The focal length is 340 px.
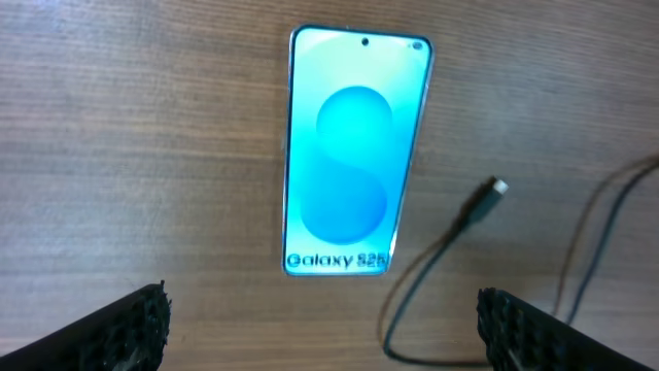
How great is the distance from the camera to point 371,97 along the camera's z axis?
0.565 feet

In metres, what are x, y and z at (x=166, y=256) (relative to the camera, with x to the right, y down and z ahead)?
(-0.101, 0.043, 0.204)

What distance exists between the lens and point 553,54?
187 millimetres

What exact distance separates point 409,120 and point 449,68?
0.04 metres

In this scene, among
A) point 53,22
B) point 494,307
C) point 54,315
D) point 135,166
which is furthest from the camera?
point 54,315

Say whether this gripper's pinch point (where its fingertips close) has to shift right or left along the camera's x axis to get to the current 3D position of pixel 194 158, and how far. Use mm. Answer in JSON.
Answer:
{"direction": "left", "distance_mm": 73}

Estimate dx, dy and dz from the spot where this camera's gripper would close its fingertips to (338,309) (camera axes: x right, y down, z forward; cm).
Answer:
(0.7, 5.7, 15.0)

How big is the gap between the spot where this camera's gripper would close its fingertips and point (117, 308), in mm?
52

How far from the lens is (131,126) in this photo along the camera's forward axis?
0.555ft

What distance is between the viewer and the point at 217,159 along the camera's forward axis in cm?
18.4

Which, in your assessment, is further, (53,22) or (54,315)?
(54,315)

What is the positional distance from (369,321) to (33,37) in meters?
0.26

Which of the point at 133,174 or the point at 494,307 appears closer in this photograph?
the point at 494,307

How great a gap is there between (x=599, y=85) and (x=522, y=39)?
6.4 centimetres

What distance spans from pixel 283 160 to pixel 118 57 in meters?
0.09

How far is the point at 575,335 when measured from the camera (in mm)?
67

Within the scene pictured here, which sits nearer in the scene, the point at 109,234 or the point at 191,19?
the point at 191,19

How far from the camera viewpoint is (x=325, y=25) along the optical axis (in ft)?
0.54

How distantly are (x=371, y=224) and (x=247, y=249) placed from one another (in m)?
0.08

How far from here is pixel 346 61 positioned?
163 millimetres

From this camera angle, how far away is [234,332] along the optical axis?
24.0cm

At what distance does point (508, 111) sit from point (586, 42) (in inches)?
2.16

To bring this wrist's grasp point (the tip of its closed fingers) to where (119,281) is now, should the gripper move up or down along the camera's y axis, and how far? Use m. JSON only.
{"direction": "down", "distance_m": 0.026}

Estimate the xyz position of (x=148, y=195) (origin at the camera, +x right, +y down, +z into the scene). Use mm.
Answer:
(-102, 5, 186)

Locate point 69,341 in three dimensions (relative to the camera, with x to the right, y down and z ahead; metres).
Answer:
(-0.049, 0.029, 0.062)

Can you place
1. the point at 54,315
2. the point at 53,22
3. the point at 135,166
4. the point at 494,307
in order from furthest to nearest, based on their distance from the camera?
1. the point at 54,315
2. the point at 135,166
3. the point at 53,22
4. the point at 494,307

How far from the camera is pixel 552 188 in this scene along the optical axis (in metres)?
0.23
